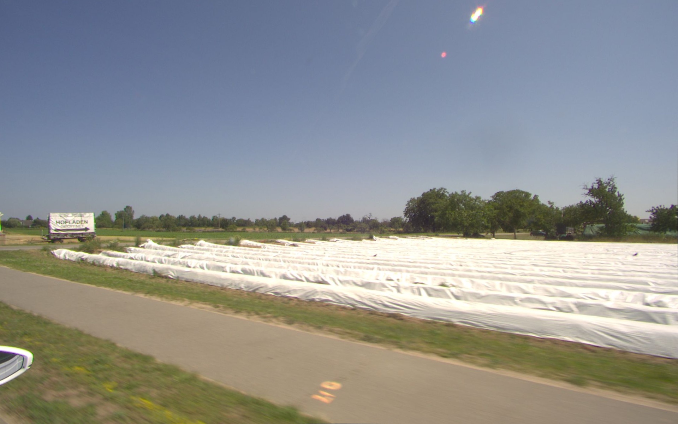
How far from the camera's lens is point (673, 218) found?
4763 centimetres

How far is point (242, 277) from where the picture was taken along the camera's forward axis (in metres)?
12.1

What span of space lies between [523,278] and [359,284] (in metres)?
6.22

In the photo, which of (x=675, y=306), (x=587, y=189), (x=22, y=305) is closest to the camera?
(x=22, y=305)

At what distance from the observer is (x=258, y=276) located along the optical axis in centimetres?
1205

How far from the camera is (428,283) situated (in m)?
12.5

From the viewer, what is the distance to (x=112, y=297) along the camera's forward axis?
27.8ft

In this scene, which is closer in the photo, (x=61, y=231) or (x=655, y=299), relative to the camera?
(x=655, y=299)

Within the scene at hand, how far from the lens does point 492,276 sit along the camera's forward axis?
13.3 metres

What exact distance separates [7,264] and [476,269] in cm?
2040

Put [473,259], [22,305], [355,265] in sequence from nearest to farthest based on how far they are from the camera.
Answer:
[22,305] < [355,265] < [473,259]

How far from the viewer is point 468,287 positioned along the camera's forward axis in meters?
11.7

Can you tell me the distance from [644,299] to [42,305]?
14.7 m

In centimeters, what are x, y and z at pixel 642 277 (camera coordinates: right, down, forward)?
(1216, 226, 1392)

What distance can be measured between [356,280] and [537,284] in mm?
6521

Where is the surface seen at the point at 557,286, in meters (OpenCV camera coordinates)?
(7.58, 2.26, 12.03)

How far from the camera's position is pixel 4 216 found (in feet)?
100

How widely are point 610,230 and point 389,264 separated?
51.3 m

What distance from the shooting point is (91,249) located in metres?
22.5

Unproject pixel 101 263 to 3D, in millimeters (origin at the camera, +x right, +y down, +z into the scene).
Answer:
(-11946, 2148, 17432)

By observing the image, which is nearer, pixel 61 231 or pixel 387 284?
pixel 387 284

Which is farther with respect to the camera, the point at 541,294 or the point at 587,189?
the point at 587,189

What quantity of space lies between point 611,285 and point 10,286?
1807cm
